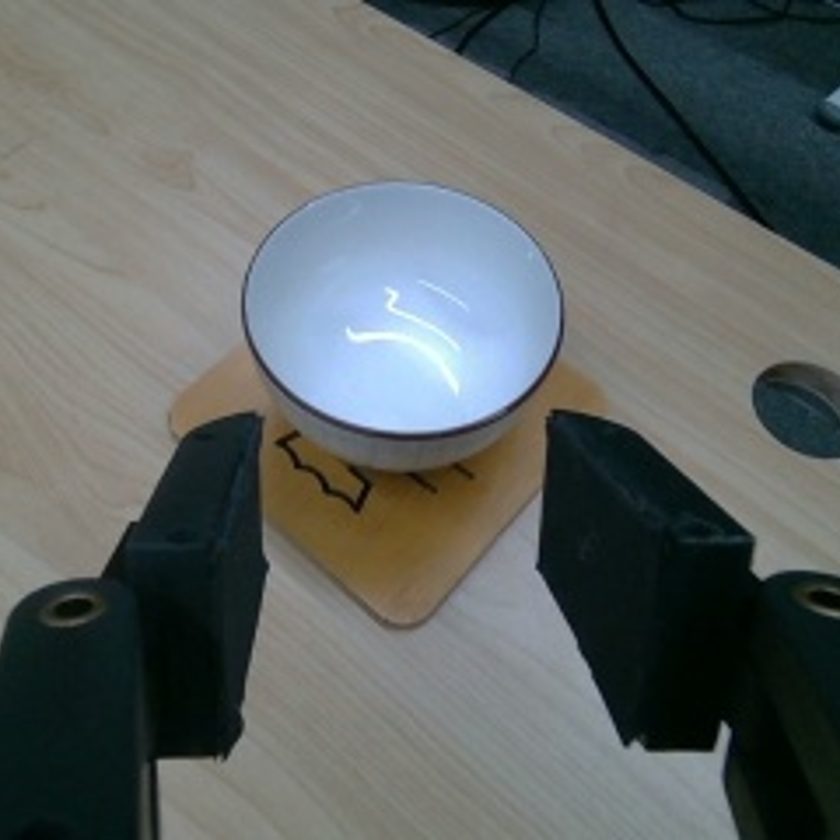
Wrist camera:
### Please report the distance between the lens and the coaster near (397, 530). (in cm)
About 29.6 cm from the camera.

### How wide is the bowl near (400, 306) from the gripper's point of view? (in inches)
roughly 4.4 in

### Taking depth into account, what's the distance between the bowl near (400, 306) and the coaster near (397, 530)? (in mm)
roughly 86 mm

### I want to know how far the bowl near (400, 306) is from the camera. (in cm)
That's 28.3 cm.

